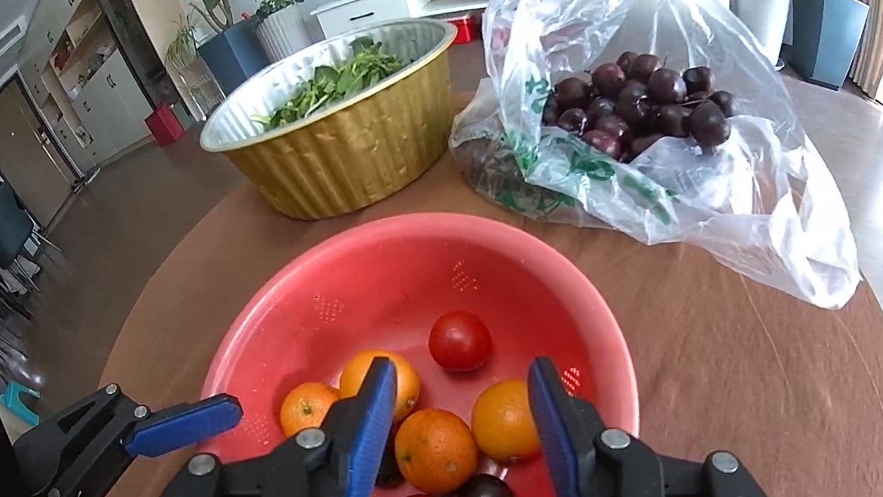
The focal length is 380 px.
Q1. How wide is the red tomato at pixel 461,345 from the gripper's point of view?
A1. 1.2 inches wide.

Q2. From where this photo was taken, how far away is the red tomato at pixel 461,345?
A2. About 7.0 inches from the camera.

